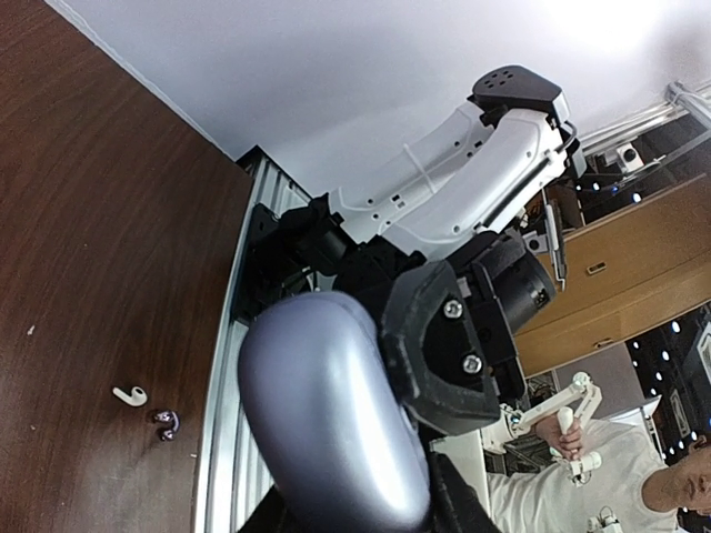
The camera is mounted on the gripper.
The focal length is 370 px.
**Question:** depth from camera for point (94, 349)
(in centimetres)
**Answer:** 26 centimetres

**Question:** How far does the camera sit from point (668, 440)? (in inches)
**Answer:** 112 inches

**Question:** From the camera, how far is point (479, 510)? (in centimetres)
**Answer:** 6 centimetres

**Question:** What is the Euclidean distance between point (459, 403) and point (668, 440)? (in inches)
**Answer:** 179 inches

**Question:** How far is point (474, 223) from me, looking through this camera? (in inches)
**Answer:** 11 inches

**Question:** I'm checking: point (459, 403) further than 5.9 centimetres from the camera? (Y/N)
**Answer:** Y

